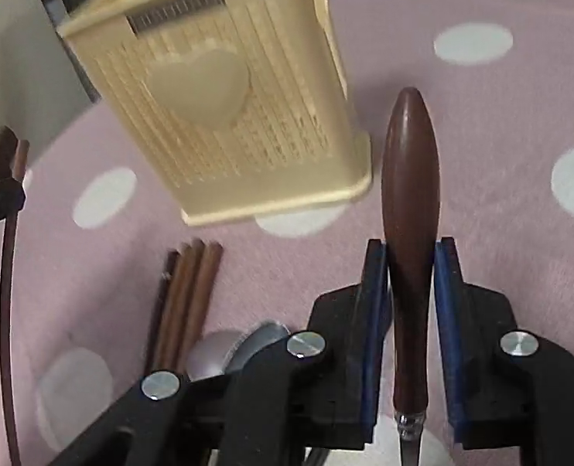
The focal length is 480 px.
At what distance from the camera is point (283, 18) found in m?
0.202

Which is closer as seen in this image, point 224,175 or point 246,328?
point 246,328

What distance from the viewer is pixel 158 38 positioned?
217mm

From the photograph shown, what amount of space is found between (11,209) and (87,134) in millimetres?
291

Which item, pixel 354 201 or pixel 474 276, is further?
pixel 354 201

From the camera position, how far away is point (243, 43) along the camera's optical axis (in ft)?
0.702

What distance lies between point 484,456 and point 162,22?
0.777 ft

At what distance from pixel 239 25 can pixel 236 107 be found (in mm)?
47

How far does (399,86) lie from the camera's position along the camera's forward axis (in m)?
0.344

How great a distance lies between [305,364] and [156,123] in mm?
213

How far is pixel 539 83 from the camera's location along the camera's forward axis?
287mm

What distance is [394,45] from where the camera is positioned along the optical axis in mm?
392

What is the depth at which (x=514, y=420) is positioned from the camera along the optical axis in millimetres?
66

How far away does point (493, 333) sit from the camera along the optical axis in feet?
0.271

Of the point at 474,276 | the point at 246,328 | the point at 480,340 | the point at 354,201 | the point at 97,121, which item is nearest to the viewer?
the point at 480,340

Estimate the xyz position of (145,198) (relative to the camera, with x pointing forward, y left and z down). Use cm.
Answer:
(36.8, 11.3, -2.3)

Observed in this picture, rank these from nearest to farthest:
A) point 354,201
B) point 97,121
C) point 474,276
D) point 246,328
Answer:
point 474,276
point 246,328
point 354,201
point 97,121

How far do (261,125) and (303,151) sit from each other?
0.029 metres

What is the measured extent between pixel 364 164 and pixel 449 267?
0.619 feet

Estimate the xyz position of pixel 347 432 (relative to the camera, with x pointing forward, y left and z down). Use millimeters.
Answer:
(70, -8, 32)

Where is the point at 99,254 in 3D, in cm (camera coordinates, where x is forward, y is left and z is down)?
(34.1, 14.3, 2.2)

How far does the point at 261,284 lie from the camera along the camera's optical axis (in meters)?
0.266

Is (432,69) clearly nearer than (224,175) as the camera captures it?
No
